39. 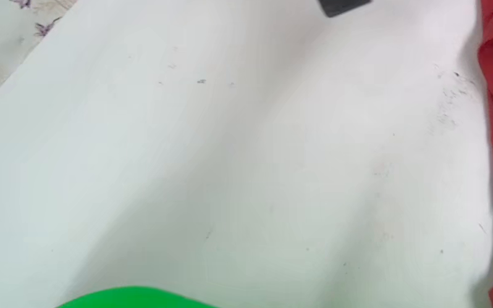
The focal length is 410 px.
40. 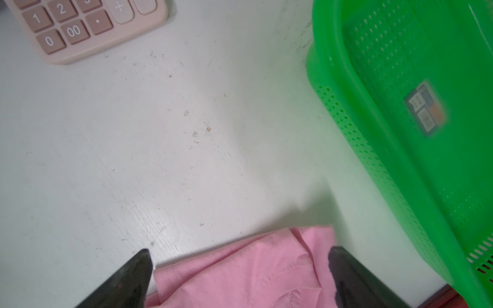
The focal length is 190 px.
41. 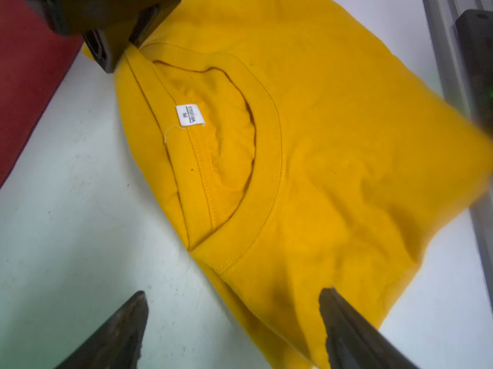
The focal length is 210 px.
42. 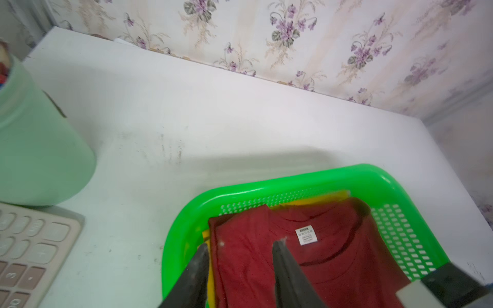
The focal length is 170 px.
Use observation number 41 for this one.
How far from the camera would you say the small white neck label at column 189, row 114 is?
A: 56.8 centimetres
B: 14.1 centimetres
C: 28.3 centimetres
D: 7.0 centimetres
B: 14.1 centimetres
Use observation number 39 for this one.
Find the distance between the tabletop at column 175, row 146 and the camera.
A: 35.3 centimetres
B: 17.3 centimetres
A: 35.3 centimetres
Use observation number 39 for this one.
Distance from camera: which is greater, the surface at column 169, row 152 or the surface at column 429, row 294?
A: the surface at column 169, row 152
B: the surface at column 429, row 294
A: the surface at column 169, row 152
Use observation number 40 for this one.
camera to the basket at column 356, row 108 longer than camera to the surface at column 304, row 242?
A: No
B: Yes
A: No
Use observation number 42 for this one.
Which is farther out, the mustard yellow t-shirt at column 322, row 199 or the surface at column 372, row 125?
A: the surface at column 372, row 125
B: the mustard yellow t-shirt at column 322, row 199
A: the surface at column 372, row 125
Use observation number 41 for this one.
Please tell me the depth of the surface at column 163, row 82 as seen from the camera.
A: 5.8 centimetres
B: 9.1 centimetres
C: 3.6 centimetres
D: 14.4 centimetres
D: 14.4 centimetres
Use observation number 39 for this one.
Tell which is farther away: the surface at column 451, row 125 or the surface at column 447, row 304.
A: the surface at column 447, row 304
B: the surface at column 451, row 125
B: the surface at column 451, row 125
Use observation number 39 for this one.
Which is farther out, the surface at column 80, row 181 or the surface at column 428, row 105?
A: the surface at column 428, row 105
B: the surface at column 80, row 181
B: the surface at column 80, row 181
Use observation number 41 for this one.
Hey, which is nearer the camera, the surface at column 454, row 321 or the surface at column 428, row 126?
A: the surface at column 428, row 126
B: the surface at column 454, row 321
B: the surface at column 454, row 321
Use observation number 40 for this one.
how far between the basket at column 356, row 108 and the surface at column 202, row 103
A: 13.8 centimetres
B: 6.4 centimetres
A: 13.8 centimetres
